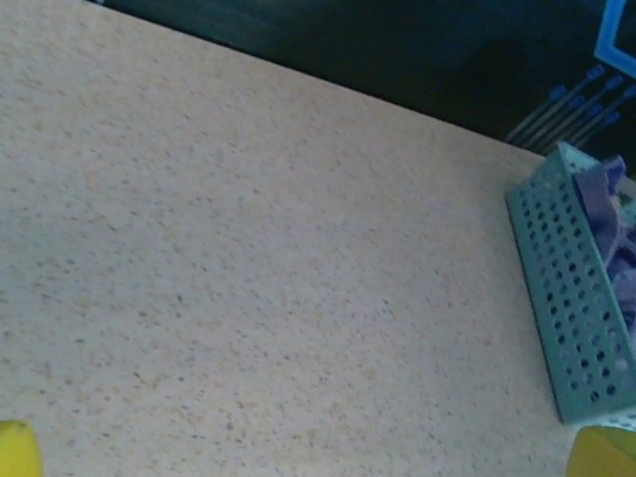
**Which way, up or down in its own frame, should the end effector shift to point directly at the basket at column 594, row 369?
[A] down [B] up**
A

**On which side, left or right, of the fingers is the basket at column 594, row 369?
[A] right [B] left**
A

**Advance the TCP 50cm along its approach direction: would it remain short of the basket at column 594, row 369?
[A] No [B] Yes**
A

